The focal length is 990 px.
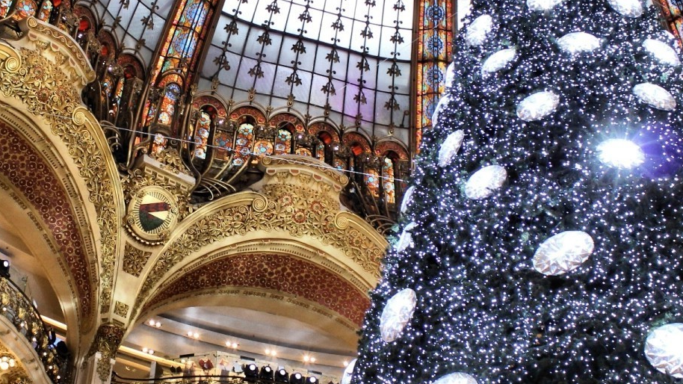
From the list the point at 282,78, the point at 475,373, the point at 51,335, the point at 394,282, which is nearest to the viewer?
the point at 475,373

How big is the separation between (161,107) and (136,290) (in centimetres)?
391

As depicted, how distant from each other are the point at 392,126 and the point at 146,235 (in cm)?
648

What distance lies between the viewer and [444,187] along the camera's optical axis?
8768 mm

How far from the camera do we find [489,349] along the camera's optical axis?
7130 mm

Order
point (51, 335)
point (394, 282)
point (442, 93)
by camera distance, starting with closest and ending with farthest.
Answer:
point (394, 282) < point (442, 93) < point (51, 335)

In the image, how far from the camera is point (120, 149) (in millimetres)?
19331

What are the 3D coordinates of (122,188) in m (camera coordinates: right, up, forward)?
(-4.28, 0.06, 19.12)

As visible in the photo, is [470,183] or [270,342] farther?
[270,342]

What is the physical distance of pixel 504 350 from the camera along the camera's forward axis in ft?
23.1

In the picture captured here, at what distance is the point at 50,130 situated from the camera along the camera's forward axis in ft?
58.4

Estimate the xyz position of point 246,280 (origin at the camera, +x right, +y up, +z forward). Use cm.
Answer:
(-208, -194, 2175)

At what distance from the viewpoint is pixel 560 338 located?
696 centimetres

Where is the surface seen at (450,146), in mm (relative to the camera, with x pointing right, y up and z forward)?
(946, 409, 8955)

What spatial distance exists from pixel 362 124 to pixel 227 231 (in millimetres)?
4202

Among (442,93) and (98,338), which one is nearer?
(442,93)

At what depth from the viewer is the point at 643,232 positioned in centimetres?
740

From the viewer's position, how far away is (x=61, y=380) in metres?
17.8

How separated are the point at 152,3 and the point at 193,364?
776 cm

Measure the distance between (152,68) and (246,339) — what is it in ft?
22.5

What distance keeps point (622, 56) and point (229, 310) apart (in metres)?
15.6

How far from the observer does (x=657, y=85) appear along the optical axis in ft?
28.0
